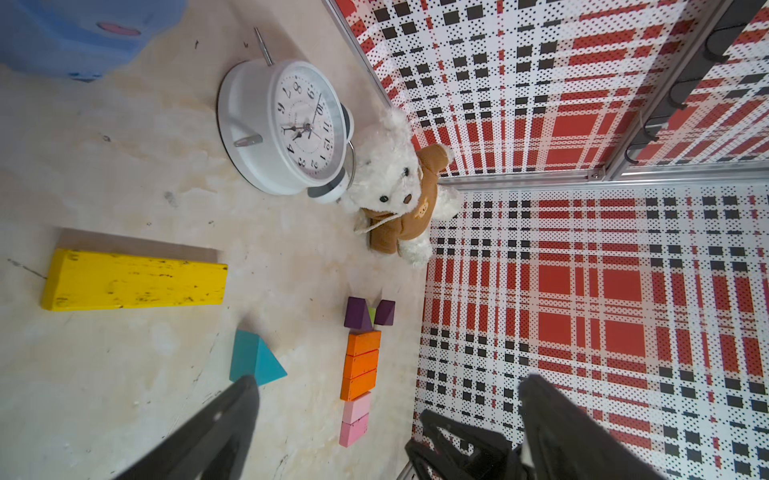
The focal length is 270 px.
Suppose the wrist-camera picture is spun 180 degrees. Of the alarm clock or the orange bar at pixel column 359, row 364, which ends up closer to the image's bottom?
The alarm clock

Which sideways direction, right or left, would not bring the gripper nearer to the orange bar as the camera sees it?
Right

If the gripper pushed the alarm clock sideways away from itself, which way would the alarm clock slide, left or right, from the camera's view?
Left

